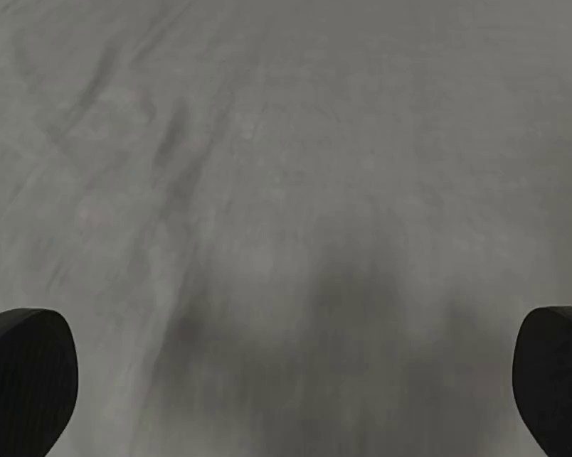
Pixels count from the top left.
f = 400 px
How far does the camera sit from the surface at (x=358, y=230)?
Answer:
21.8 cm
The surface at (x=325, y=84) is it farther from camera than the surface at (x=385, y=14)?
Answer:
no
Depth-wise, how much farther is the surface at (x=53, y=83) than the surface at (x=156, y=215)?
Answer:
8.0 cm
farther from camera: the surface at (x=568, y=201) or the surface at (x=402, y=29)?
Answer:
the surface at (x=402, y=29)
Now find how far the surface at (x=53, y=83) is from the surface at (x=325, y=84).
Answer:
24.2 cm
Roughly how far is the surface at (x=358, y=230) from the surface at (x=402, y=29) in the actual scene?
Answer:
24.8 cm
